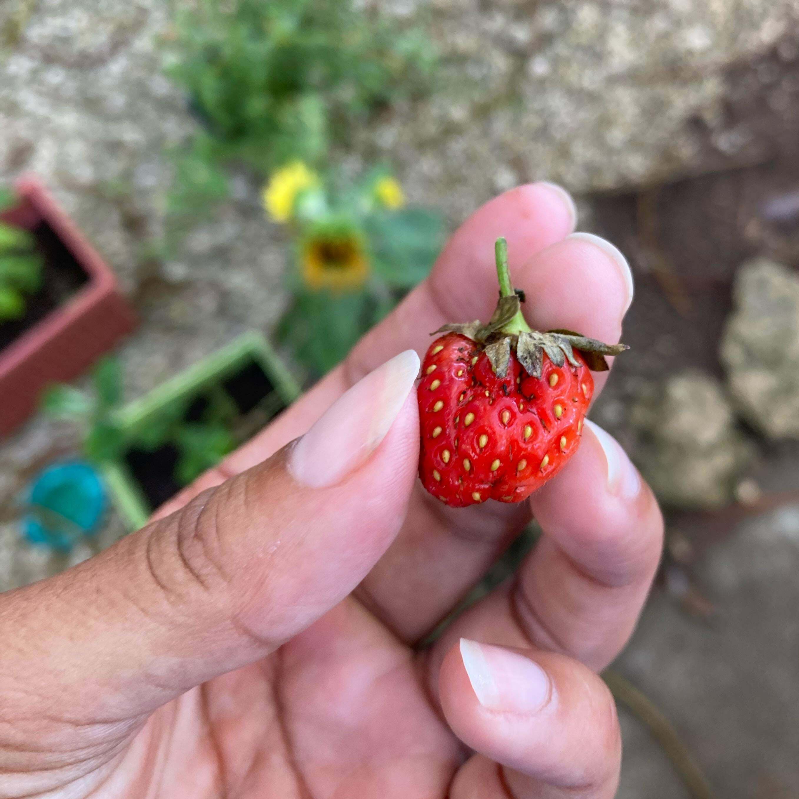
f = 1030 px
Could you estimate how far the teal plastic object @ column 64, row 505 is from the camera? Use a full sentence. From the lens, the teal plastic object @ column 64, row 505 is about 33.4 inches away.
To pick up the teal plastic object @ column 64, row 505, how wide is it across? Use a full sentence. Side to side, the width of the teal plastic object @ column 64, row 505 is about 3.2 inches.
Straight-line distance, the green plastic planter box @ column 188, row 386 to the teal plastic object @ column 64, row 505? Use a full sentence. The teal plastic object @ column 64, row 505 lies at a distance from the green plastic planter box @ column 188, row 386 of about 6.1 inches.
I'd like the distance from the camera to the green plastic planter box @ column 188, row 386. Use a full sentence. The picture puts the green plastic planter box @ column 188, row 386 at a depth of 31.9 inches.
